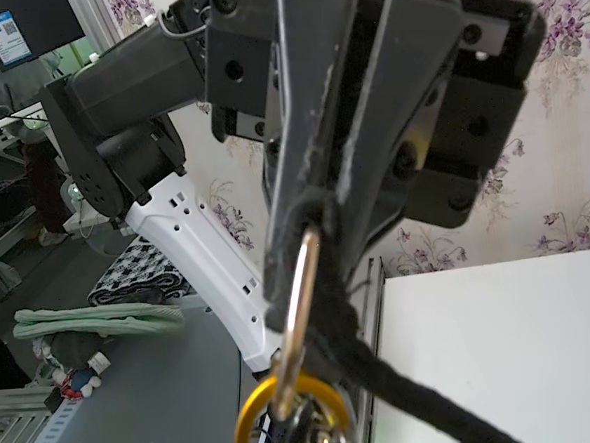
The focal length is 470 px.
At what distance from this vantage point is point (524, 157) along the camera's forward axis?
2.152 ft

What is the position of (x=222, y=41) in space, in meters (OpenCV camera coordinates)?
(-0.022, -0.052, 0.144)

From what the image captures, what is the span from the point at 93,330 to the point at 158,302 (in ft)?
0.489

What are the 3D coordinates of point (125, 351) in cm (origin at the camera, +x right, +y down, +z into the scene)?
(-29.0, 20.5, 81.7)

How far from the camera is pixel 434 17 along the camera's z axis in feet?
0.378

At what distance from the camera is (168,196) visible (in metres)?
0.440

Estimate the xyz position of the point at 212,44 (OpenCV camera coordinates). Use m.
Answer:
(-0.026, -0.052, 0.147)

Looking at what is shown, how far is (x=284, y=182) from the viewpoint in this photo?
93 millimetres

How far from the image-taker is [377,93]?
103 millimetres

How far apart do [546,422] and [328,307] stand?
0.502 metres

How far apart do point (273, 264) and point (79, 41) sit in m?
0.852

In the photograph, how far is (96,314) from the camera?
0.705 m

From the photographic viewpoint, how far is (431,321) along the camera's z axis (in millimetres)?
641

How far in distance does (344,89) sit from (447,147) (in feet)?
0.180

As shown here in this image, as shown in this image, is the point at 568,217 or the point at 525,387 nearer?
the point at 525,387

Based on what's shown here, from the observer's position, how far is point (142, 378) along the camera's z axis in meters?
0.743

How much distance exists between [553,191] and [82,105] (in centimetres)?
61.6

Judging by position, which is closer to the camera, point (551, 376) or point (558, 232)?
point (551, 376)

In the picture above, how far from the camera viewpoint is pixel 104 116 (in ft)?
1.189

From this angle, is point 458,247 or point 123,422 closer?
point 123,422

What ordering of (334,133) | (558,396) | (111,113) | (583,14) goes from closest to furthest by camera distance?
(334,133) < (111,113) < (558,396) < (583,14)

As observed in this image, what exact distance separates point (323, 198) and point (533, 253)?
735mm

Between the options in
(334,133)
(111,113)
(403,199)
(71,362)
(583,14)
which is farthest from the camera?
(71,362)
